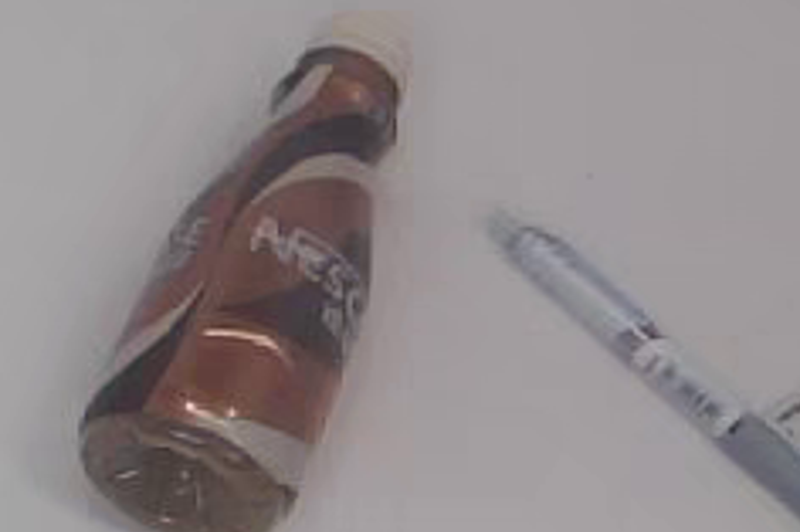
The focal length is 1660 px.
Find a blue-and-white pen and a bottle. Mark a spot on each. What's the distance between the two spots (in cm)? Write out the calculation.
Blue-and-white pen: pixel (530, 249), depth ≈ 49.9 cm
Bottle: pixel (208, 411), depth ≈ 39.9 cm
Difference in the image plane ≈ 10.8 cm
Depth difference = 49.9 - 39.9 = 10.0 cm
Straight-line distance = sqrt(difference in the image plane^2 + depth difference^2) = sqrt(10.8^2 + 10.0^2) = 14.7 cm
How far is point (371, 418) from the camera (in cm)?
47.2
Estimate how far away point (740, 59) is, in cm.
55.5
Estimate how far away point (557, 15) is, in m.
0.553
